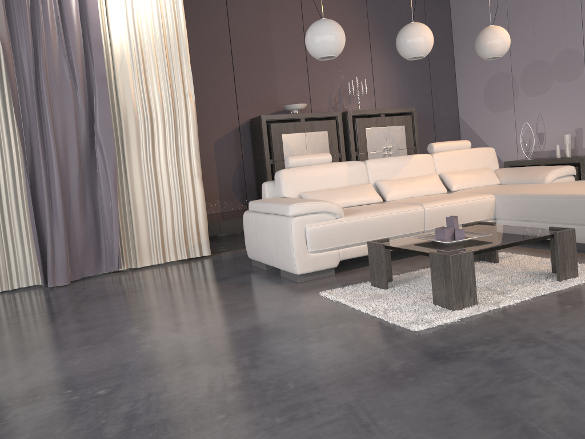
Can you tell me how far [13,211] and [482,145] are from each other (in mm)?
5931

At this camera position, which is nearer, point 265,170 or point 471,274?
point 471,274

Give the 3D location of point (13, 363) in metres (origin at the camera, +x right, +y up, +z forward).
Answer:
(-1.29, -0.78, 2.34)

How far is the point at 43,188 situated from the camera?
13.1ft

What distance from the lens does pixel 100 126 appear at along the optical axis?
418 centimetres

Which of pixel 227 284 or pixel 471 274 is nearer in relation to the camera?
pixel 471 274

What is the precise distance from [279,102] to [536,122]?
128 inches

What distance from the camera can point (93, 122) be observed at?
4252 millimetres

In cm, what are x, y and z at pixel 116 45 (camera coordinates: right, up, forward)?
(-152, 128, 436)

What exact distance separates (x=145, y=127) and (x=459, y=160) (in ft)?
9.52

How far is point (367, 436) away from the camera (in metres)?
1.43

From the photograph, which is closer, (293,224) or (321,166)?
(293,224)

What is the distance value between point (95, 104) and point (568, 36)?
5.24 metres

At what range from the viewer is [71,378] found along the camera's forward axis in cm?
209

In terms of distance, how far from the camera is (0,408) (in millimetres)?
1862

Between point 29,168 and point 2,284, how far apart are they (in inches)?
37.5

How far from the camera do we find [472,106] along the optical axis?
730 cm

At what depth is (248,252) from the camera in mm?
4071

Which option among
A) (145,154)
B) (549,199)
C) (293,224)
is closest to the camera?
(293,224)

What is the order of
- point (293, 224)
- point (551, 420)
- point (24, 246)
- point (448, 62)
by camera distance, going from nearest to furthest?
point (551, 420), point (293, 224), point (24, 246), point (448, 62)

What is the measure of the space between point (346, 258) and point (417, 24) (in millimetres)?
2016

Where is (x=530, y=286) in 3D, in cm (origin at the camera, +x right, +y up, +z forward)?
(127, -49, 271)

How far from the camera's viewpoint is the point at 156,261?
14.8 ft
